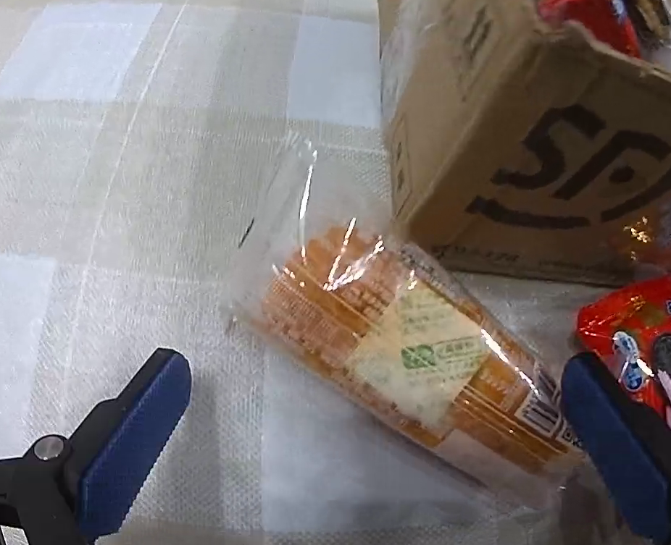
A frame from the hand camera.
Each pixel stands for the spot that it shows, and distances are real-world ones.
The spot at pixel (197, 401) and the spot at pixel (278, 431) are 3.0 centimeters apart.
Of the pair the spot at pixel (114, 111) and the spot at pixel (278, 431), the one farther out is the spot at pixel (114, 111).
From the viewpoint of this photo, the spot at pixel (261, 522) is 13.3 centimeters away.
The estimated depth of the spot at pixel (181, 462) from the camera is 13.8 centimeters.
Compared with the spot at pixel (372, 464), the spot at pixel (218, 309) is farther from the lens by 2.2 centimeters.
